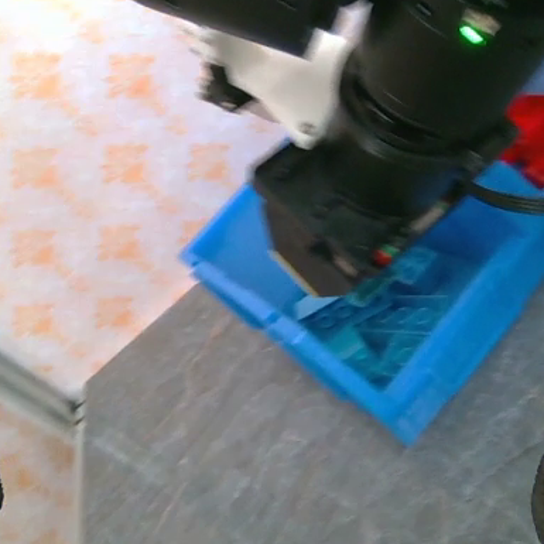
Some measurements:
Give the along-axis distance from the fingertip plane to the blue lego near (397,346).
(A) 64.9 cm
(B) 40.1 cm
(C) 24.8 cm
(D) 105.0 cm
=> (C)
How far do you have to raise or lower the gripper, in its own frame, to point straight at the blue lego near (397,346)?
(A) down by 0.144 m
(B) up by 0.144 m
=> (A)
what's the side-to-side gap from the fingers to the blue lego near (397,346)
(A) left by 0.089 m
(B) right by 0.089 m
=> (B)
